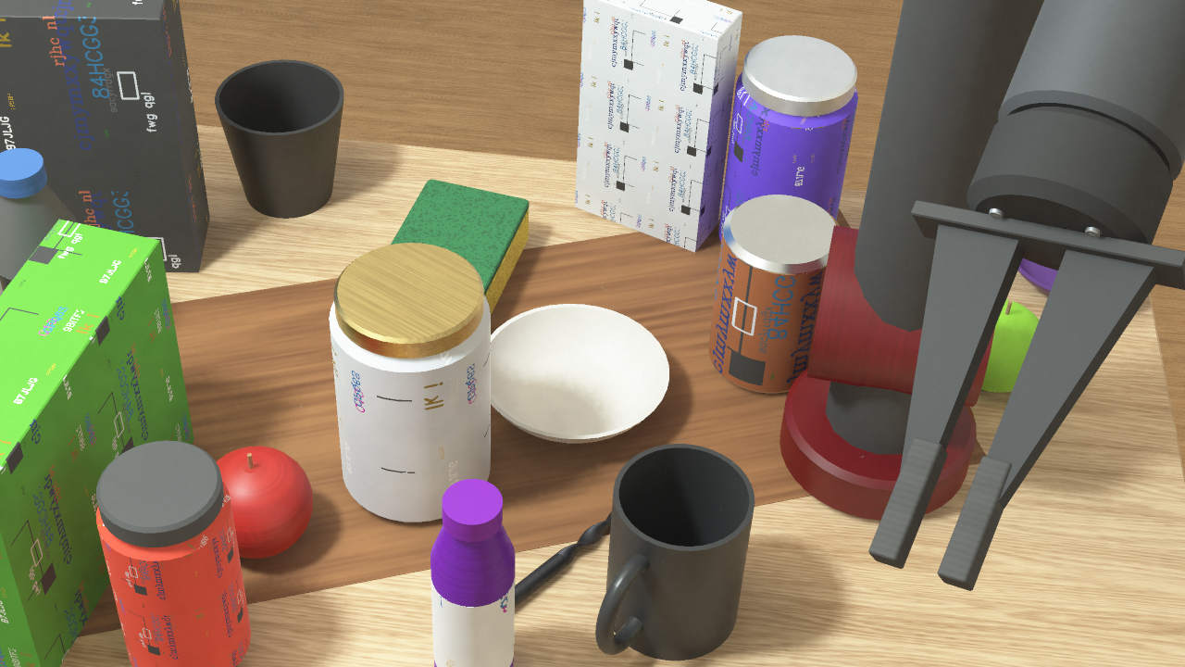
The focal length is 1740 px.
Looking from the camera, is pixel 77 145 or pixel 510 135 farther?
pixel 510 135

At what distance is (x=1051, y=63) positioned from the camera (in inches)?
23.06

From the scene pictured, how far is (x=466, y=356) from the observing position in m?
0.945

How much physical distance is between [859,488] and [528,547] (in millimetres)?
198

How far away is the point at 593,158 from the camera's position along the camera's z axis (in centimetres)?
120.6

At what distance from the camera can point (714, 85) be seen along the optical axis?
1.117m

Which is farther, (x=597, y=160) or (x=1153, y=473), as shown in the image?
(x=597, y=160)

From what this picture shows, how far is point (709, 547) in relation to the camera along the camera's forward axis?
0.899m

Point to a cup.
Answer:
(288, 158)

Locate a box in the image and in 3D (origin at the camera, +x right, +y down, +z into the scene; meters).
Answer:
[655, 114], at (0.042, -0.145, 1.153)

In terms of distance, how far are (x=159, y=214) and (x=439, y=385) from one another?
29.9 centimetres

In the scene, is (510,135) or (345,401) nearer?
(345,401)

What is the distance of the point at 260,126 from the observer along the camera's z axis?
1.237m

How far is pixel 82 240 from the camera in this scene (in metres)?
0.951

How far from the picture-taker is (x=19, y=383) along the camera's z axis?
0.871 m

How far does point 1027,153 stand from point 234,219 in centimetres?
75.8

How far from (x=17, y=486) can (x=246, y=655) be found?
0.172m

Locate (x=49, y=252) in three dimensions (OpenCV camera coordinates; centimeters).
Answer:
(-29.4, -4.4, 94.3)

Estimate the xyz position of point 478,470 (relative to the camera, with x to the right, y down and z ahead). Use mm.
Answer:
(-67, 80, 1020)
